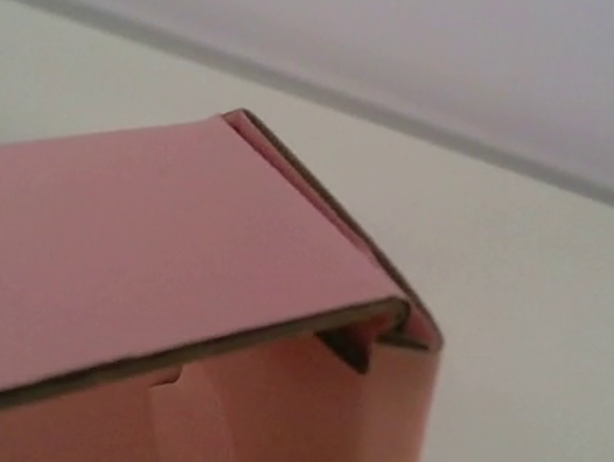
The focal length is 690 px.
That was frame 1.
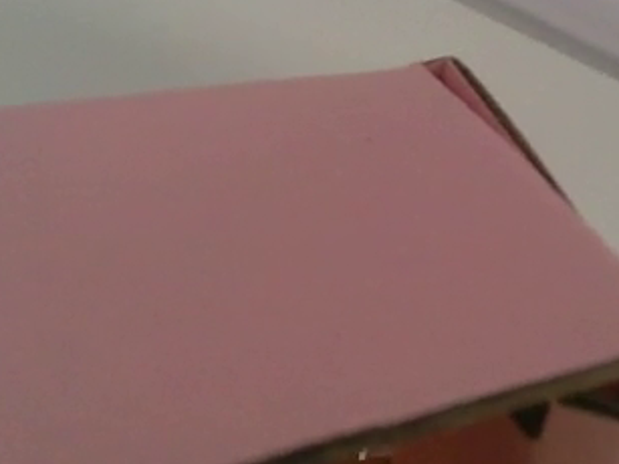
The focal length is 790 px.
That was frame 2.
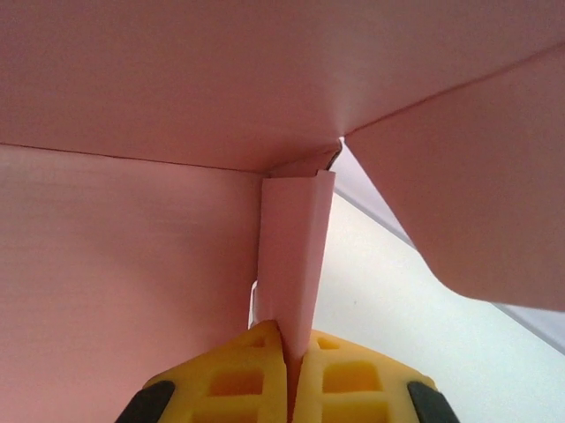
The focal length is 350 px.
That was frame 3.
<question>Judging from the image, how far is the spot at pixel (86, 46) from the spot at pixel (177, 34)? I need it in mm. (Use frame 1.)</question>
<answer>63 millimeters</answer>
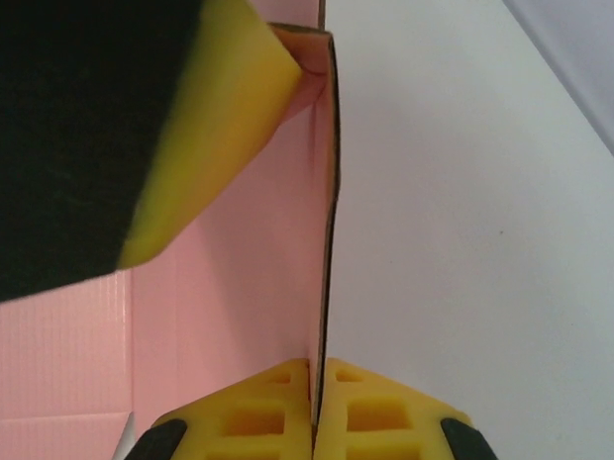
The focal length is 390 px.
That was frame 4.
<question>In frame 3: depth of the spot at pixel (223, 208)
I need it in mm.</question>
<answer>119 millimeters</answer>
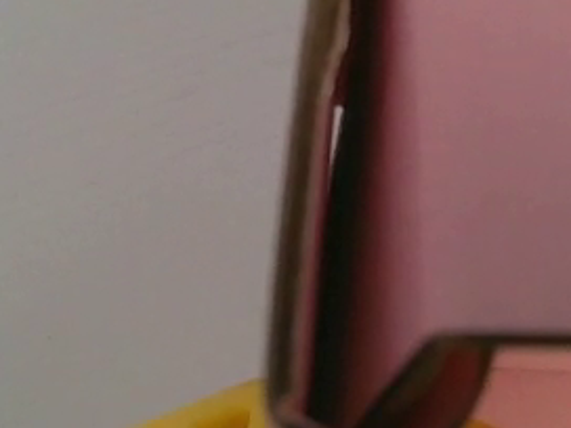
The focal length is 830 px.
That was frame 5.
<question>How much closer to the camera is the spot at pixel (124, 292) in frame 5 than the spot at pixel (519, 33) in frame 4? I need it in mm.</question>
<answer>143 millimeters</answer>
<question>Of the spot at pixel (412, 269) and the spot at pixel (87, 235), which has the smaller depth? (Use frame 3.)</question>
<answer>The spot at pixel (87, 235)</answer>
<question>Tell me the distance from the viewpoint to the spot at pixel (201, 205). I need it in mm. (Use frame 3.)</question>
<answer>116 millimeters</answer>
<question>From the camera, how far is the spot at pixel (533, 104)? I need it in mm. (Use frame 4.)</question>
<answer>362 millimeters</answer>
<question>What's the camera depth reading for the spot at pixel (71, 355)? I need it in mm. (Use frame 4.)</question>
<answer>218 millimeters</answer>
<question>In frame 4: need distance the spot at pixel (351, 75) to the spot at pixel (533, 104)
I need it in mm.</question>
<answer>184 millimeters</answer>
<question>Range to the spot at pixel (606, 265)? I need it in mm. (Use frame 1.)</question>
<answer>455 millimeters</answer>
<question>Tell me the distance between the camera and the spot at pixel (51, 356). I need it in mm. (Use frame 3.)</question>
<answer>106 millimeters</answer>
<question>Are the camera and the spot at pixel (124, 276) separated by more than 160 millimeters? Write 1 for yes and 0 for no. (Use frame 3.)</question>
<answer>0</answer>
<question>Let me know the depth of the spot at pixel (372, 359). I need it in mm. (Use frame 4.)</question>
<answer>264 millimeters</answer>
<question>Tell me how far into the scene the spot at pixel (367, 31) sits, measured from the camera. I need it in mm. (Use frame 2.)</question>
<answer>393 millimeters</answer>
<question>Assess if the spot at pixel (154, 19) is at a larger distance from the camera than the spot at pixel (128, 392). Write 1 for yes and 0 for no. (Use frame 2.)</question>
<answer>1</answer>
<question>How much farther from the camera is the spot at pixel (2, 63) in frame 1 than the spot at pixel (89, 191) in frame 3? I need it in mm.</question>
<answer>286 millimeters</answer>
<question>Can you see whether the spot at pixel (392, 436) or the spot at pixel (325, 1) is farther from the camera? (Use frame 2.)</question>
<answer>The spot at pixel (325, 1)</answer>
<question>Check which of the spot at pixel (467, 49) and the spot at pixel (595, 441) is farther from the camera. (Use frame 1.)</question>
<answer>The spot at pixel (467, 49)</answer>
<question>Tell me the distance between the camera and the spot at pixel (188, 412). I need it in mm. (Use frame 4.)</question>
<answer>66 millimeters</answer>
